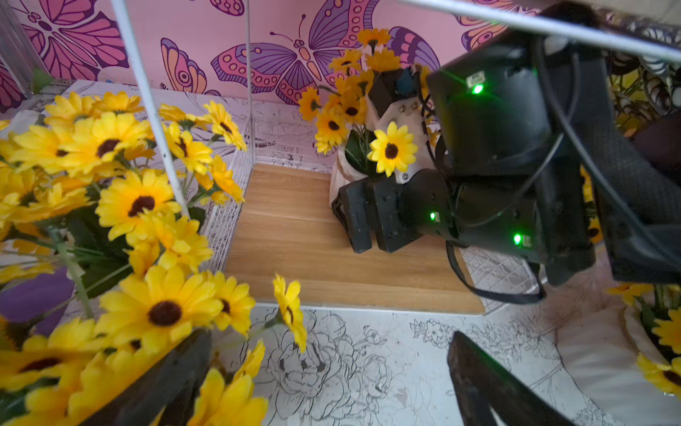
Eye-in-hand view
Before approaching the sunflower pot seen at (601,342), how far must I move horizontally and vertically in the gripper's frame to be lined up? Shift 0.262 metres right and 0.123 metres down.
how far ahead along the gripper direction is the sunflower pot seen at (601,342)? 0.088 metres forward.
